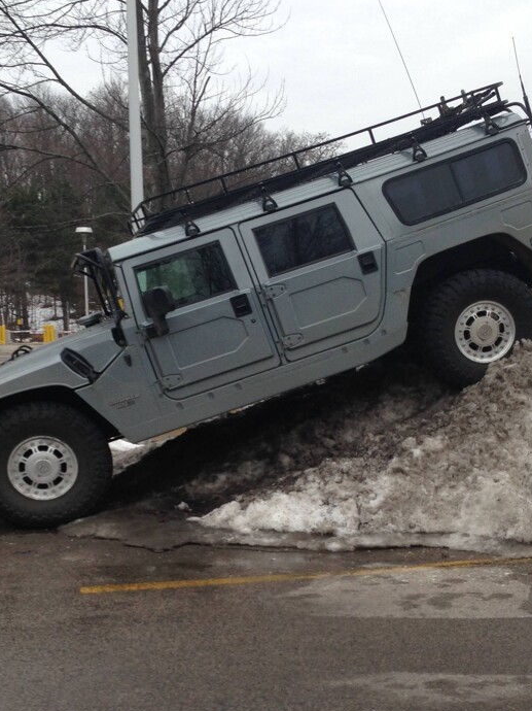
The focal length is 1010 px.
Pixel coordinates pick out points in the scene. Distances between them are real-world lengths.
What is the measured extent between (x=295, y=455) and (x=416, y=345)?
1356 mm

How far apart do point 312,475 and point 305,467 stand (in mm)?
322

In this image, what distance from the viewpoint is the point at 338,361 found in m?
8.06

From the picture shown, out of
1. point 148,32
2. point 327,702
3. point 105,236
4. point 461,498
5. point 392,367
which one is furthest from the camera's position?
point 105,236

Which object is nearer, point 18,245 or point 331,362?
point 331,362

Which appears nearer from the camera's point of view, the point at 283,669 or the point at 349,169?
the point at 283,669

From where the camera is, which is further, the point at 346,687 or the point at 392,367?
the point at 392,367

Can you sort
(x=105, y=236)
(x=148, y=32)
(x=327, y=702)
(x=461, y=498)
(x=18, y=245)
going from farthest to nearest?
(x=18, y=245) → (x=105, y=236) → (x=148, y=32) → (x=461, y=498) → (x=327, y=702)

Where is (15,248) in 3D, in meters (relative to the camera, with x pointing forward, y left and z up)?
(29.53, 7.29, 3.10)

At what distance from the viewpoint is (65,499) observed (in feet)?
25.6

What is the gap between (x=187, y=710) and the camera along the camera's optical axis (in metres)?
4.20

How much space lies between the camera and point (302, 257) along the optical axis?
804 centimetres

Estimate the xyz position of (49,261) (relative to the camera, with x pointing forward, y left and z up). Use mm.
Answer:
(50801, 10838, 4706)

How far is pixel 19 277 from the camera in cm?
3117

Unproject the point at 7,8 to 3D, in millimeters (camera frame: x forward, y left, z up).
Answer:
(14623, 3671, 4898)

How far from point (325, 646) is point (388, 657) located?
0.34 meters

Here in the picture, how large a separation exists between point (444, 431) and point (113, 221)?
15.9 meters

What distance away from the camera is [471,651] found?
4.93 m

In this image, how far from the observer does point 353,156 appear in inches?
339

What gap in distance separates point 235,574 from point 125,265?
106 inches

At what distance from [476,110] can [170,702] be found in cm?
591

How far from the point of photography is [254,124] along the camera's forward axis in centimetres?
1616

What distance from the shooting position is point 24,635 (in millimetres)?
5263
